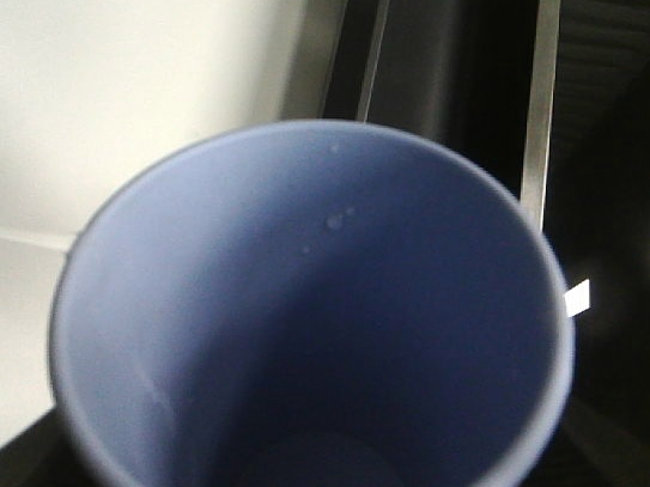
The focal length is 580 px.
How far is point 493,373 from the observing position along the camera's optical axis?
103 millimetres

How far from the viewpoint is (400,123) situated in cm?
36.3

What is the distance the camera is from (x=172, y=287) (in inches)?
5.10

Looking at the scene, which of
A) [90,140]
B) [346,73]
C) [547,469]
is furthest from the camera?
[90,140]

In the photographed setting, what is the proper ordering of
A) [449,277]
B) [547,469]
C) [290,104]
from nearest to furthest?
1. [547,469]
2. [449,277]
3. [290,104]

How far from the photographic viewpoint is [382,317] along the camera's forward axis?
0.505 ft

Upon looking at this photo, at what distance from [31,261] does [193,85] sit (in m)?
0.158

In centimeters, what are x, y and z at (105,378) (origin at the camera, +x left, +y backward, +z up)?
(3.8, -10.2, -2.4)

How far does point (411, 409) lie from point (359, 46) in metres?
0.263

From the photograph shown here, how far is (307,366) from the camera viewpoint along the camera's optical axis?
17.2cm

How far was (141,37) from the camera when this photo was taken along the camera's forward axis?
409 millimetres

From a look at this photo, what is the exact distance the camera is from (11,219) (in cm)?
36.4

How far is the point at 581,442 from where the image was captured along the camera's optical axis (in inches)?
3.24

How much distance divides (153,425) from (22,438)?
40mm

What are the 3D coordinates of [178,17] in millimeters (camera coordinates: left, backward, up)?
(104, -418, 162)

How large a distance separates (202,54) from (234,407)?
1.031ft

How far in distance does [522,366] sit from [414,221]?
0.148 ft

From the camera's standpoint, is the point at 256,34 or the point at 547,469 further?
the point at 256,34

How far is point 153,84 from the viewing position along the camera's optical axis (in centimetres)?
40.2

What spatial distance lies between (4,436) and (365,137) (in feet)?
1.017

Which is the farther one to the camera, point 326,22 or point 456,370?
point 326,22

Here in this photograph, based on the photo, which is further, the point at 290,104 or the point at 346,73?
the point at 290,104

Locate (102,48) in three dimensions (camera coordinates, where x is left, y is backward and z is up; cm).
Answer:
(15.3, -40.2, 13.4)
